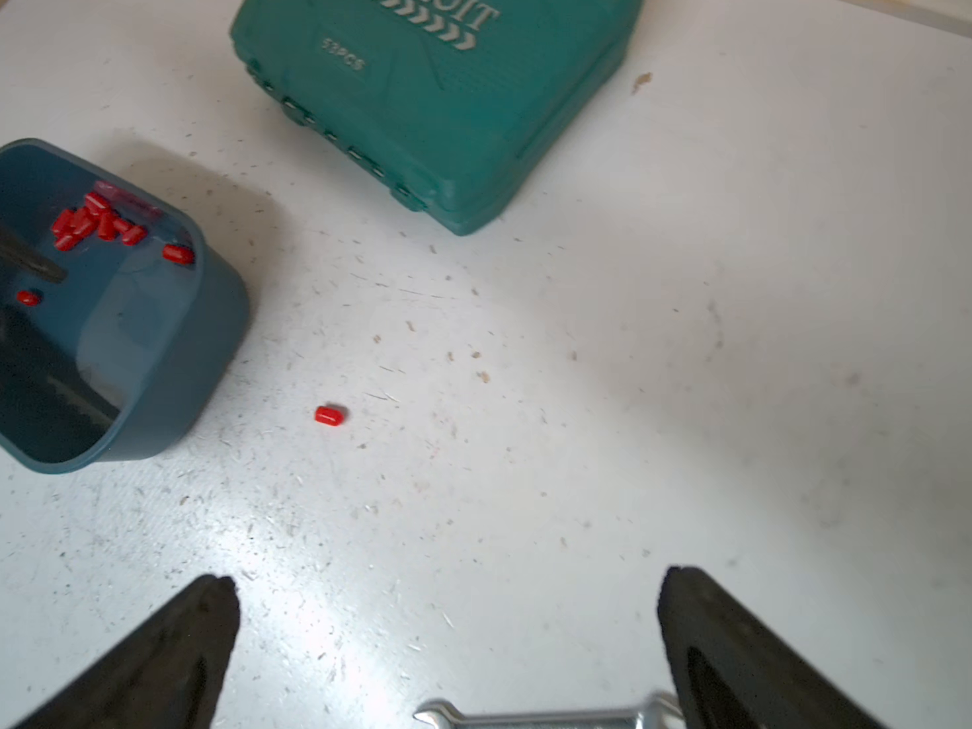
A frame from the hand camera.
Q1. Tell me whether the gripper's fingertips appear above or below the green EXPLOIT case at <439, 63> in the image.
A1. below

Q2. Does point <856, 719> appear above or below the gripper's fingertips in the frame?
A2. below

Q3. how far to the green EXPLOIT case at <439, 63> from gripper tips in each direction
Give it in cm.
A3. left: 0.2 centimeters, then up: 11.3 centimeters, then forward: 26.3 centimeters

